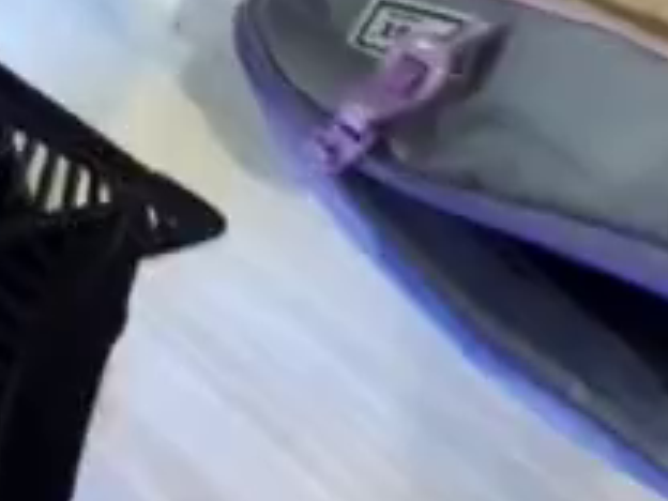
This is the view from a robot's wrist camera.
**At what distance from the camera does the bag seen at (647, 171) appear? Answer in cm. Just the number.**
28.6

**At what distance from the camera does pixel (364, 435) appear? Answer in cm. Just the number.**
43.4

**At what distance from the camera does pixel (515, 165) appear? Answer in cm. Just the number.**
29.1

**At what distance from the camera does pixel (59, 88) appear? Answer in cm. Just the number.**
47.4

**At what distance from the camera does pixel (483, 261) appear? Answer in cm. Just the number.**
30.0

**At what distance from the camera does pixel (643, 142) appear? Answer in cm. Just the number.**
29.2

